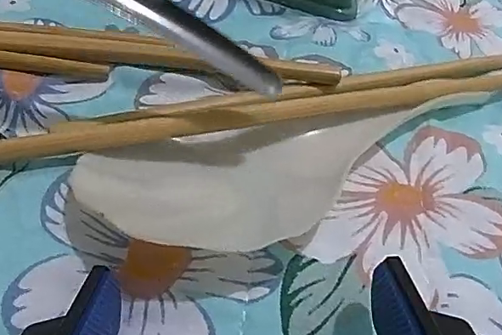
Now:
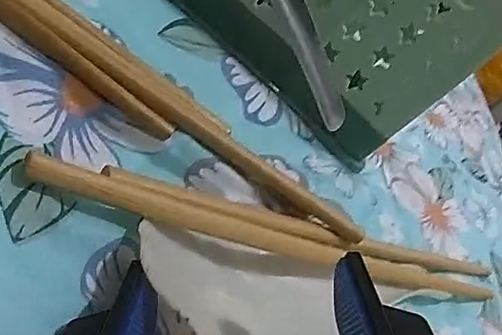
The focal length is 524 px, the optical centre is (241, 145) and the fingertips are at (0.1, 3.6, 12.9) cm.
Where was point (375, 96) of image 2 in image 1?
out of view
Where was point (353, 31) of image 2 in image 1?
out of view
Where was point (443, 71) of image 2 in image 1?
out of view
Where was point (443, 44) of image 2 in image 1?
out of view
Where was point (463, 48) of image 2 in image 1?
out of view
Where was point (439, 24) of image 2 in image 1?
out of view
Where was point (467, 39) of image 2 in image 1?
out of view
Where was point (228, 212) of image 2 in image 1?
[177, 113]
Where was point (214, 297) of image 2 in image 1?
[172, 192]
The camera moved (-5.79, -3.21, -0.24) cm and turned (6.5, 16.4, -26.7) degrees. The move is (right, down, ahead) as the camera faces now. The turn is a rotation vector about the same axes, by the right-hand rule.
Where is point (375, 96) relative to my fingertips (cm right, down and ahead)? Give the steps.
Same point in image 1: out of view, so can't triangulate
Depth by eye ≈ 23.1 cm
Right of the camera ≈ 6.1 cm
Down from the camera ≈ -2.2 cm
From the fingertips = (right, down, depth) − fingertips = (6.1, -2.2, 23.1) − (0.1, 3.6, 12.9) = (6.0, -5.8, 10.2) cm
Between the fingers? no
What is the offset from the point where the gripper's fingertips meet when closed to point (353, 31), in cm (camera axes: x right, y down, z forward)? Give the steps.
Same point in image 1: out of view, so can't triangulate
Depth by eye ≈ 21.9 cm
Right of the camera ≈ 4.9 cm
Down from the camera ≈ -4.9 cm
From the fingertips = (right, down, depth) − fingertips = (4.9, -4.9, 21.9) − (0.1, 3.6, 12.9) = (4.8, -8.5, 9.0) cm
Between the fingers? no
